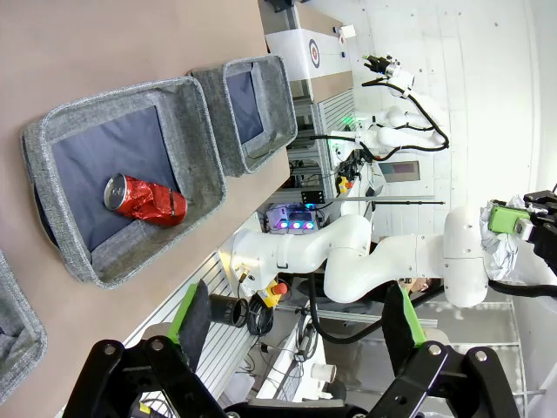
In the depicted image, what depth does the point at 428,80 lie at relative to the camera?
2.304 m

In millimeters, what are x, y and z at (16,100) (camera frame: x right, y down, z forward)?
(-341, -153, 300)

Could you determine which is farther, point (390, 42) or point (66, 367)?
point (390, 42)

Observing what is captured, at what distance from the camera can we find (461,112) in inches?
91.30

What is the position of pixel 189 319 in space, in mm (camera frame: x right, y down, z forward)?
(-34, 41, 119)

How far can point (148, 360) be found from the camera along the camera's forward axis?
0.092m

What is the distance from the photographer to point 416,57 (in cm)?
225.2

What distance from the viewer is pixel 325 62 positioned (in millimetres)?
1640

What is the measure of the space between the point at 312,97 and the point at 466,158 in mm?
1863

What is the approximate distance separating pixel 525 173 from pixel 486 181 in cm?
43.8

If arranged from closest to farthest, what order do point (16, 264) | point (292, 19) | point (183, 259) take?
point (16, 264) < point (183, 259) < point (292, 19)

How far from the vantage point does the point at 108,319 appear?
445mm

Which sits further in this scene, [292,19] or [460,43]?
[460,43]

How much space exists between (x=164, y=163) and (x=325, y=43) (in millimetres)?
1491

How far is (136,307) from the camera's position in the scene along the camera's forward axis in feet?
1.666

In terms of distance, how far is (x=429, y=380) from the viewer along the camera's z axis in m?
0.081

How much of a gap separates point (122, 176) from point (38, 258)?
0.580 feet

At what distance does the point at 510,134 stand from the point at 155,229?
9.814 ft

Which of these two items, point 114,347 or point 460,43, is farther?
point 460,43

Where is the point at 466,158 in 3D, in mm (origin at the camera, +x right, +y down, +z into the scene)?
(1772, -526, 2480)

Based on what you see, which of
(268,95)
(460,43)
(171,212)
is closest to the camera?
(171,212)

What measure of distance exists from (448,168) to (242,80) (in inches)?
99.10

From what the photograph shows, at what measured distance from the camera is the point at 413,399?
76mm
